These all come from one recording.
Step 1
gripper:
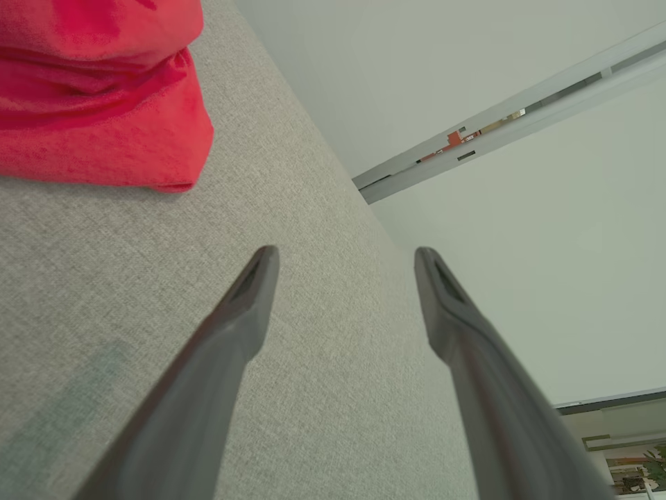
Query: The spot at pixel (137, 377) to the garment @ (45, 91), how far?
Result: 11.8 centimetres.
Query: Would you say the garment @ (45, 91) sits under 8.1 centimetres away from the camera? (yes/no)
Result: No.
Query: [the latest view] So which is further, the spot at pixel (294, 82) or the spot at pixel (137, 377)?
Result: The spot at pixel (294, 82).
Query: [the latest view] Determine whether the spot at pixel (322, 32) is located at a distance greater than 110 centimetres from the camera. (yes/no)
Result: No.
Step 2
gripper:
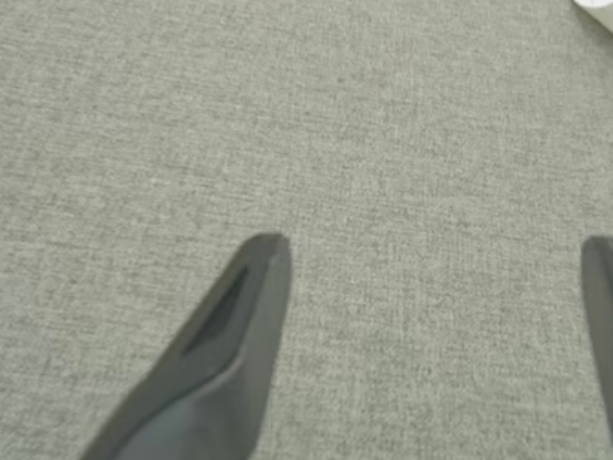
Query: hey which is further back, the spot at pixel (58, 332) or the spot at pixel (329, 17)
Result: The spot at pixel (329, 17).
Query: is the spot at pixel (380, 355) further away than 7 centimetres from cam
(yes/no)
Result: Yes.
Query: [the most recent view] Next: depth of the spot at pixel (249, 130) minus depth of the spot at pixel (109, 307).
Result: 3.9 centimetres.
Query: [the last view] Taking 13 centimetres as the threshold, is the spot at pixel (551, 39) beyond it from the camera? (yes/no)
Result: Yes.
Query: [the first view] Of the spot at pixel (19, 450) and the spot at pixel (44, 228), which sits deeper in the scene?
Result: The spot at pixel (44, 228).
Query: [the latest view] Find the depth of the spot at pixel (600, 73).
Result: 23.9 centimetres.
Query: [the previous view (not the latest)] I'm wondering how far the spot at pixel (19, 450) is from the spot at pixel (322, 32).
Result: 64.1 centimetres.
